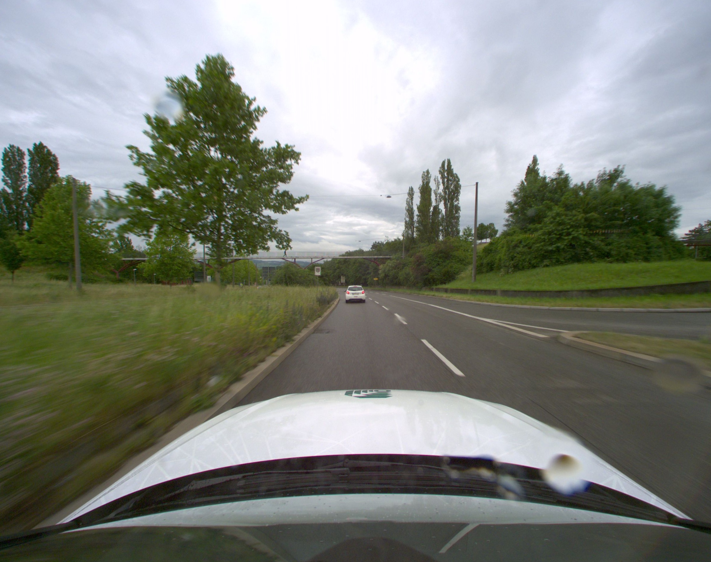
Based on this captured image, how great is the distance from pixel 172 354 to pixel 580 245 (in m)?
26.7

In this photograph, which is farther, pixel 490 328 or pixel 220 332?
pixel 490 328

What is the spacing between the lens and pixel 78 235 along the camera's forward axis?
89.7ft

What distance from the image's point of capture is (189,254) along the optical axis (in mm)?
48265

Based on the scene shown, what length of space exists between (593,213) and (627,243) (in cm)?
365

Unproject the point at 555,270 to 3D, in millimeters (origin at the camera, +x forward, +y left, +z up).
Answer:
(20299, -14700, 758)

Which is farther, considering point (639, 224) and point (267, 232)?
point (639, 224)

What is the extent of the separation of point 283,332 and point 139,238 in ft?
28.6

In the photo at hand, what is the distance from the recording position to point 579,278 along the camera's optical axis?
57.3ft

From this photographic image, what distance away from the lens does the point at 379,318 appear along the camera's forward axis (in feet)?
41.3

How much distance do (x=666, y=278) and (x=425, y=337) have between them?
15.7m

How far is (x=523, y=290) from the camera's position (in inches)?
739

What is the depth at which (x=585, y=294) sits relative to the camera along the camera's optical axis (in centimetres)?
1532

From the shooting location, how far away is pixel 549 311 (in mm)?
13620

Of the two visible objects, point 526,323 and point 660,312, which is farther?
point 660,312

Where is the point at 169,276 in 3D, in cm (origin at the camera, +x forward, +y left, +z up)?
(4822, 3117, 65)

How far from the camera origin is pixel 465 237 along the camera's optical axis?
48577 millimetres

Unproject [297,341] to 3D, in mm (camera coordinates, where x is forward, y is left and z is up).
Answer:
(7206, 1485, -1521)

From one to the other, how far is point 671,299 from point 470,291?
13.7m

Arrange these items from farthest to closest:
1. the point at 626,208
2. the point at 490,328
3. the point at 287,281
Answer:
the point at 287,281 → the point at 626,208 → the point at 490,328

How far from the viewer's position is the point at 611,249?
69.6ft

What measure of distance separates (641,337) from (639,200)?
22.5 meters

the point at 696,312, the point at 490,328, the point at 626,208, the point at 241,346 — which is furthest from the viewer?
the point at 626,208
